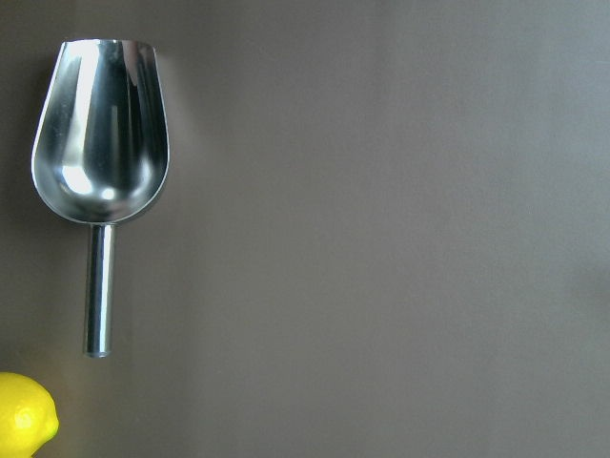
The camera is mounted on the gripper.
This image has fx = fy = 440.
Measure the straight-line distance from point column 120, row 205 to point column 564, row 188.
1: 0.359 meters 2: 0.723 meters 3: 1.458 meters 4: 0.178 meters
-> 1
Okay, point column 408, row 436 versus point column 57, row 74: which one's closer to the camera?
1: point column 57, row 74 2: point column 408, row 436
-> 1
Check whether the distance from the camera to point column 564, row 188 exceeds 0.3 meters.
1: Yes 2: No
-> 1
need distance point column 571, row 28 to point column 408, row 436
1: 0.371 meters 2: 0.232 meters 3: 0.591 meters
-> 1
